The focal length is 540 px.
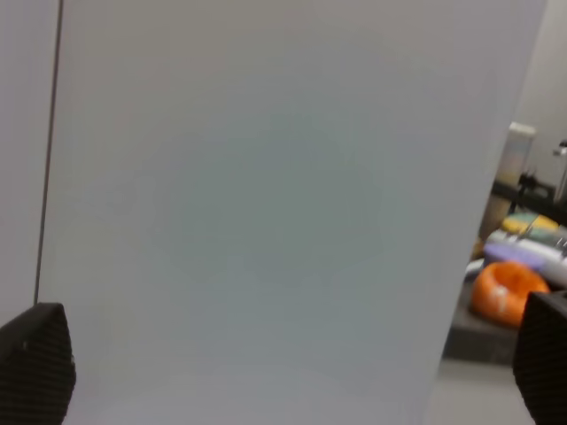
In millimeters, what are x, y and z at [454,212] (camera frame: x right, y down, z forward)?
(160, 0, 512)

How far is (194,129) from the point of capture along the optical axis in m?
0.441

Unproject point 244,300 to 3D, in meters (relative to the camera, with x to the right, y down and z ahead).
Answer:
(-0.037, 0.082, 0.498)

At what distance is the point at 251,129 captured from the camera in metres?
0.450

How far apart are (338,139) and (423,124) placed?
78mm

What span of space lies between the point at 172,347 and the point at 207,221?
126mm

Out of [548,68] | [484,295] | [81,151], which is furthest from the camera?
[548,68]

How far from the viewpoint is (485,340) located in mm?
790

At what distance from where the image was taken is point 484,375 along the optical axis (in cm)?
75.3

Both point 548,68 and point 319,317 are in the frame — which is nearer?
point 319,317

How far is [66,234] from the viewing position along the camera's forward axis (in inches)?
17.63

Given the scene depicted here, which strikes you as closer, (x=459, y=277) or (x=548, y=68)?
(x=459, y=277)

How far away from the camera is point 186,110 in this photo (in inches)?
17.14

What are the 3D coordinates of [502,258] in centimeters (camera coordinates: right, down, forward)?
(38.6, 8.2, 96.8)

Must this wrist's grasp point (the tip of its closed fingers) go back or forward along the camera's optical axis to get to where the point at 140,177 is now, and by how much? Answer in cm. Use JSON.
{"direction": "forward", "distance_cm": 32.4}

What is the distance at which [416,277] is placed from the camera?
0.526 m

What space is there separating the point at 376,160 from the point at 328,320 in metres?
0.161

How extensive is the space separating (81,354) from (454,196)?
1.206 feet

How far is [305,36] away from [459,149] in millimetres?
175

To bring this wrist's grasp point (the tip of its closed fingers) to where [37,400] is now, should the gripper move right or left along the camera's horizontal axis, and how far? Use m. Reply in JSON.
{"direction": "left", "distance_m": 0.050}

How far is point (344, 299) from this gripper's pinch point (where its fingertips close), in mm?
405

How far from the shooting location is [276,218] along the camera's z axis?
1.571 ft

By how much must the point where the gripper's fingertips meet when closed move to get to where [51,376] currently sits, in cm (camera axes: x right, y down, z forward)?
(-4.9, 0.3, -1.1)

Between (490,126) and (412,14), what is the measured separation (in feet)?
0.412

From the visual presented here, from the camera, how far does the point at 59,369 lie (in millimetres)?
113

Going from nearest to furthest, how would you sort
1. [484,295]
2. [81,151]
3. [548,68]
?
[81,151], [484,295], [548,68]

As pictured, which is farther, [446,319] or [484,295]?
[484,295]
